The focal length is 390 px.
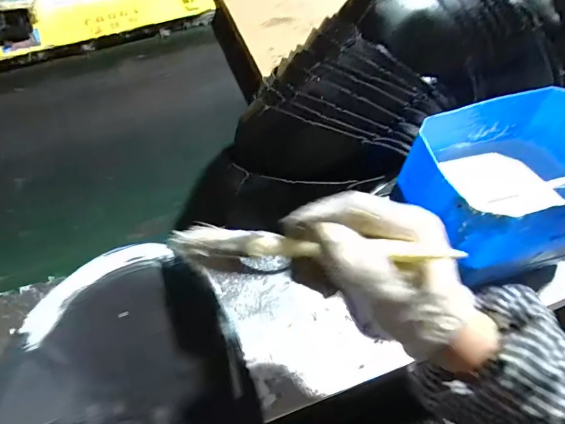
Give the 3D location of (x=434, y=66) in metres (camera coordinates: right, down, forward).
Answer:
(0.149, -0.144, 0.431)

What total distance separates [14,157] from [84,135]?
12.4 cm

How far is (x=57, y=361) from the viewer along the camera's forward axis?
22.1 centimetres

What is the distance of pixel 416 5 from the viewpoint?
414mm

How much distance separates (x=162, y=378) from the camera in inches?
10.59

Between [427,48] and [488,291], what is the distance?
252 millimetres

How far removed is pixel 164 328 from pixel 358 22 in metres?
0.343

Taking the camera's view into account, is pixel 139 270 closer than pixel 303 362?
Yes

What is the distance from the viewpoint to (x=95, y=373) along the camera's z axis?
24.0cm

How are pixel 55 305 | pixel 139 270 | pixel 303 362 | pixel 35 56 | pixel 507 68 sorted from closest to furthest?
pixel 55 305, pixel 139 270, pixel 303 362, pixel 507 68, pixel 35 56

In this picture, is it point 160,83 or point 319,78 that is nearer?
point 319,78

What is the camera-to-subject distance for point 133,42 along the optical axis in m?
0.702

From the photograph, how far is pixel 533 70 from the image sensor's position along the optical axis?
438mm

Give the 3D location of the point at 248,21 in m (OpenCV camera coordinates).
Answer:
(-0.064, -0.316, 0.688)

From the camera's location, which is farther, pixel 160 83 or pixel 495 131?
pixel 160 83

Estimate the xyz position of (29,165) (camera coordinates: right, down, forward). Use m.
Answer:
(-0.453, -0.082, 0.657)

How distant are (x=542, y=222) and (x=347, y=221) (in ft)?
0.659

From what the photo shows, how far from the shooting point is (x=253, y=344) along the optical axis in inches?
15.04

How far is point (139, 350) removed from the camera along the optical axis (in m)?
0.263

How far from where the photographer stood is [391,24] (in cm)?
41.0

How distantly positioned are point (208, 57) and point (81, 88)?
0.770 ft

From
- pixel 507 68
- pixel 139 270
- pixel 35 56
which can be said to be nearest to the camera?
pixel 139 270

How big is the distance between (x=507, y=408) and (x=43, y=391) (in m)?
0.285
